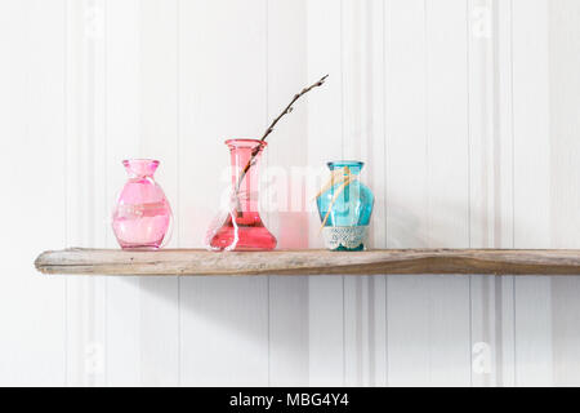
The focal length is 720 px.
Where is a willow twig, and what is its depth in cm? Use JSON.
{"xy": [271, 130], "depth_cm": 84.2}
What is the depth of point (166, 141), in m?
0.895
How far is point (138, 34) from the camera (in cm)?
90.0
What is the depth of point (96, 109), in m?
0.900
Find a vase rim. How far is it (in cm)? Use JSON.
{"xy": [245, 141], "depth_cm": 83.0}
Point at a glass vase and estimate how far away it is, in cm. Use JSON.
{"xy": [242, 203], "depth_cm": 82.6}
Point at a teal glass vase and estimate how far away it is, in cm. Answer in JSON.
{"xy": [346, 207], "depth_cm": 80.1}
